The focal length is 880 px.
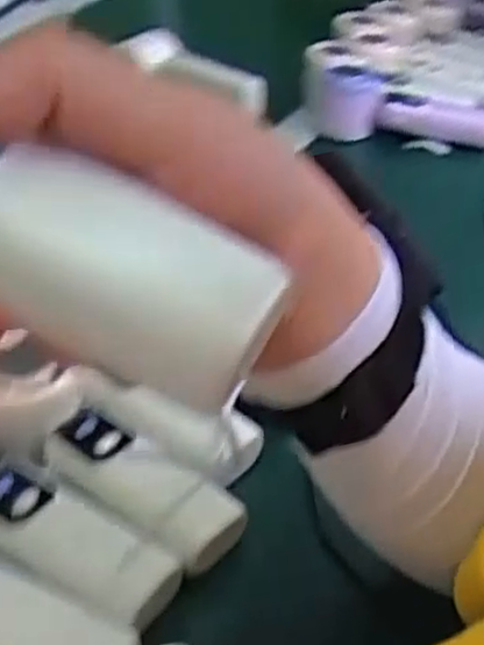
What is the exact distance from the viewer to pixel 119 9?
1.285 m

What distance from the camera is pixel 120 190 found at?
0.202m

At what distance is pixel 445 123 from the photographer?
815 mm

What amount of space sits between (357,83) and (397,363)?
1.924 ft

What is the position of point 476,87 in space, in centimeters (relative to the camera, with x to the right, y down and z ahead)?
(22.8, -22.7, 85.7)

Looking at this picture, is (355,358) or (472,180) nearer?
(355,358)

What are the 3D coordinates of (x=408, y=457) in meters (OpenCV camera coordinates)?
(0.058, 0.047, 0.297)

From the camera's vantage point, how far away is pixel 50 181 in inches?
7.67

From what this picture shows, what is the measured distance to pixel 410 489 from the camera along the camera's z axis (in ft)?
0.993

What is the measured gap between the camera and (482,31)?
0.984m

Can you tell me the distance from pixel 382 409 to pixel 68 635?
17.1 cm

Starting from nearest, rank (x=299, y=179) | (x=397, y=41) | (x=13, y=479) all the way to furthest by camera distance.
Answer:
1. (x=299, y=179)
2. (x=13, y=479)
3. (x=397, y=41)

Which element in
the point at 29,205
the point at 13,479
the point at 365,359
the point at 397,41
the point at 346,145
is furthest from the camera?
the point at 397,41

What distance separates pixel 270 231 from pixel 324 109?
1.960ft

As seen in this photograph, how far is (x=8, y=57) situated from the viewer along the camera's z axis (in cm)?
18.9

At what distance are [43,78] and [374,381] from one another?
13.7 cm

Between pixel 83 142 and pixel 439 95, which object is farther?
pixel 439 95

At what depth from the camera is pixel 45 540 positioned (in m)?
0.390

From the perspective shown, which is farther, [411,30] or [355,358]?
[411,30]

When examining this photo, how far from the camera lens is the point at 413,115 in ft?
2.656

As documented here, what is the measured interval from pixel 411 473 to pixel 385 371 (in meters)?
0.046

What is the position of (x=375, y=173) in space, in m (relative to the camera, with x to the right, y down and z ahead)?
(0.122, -0.135, 0.805)

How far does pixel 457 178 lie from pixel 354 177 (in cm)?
9.7
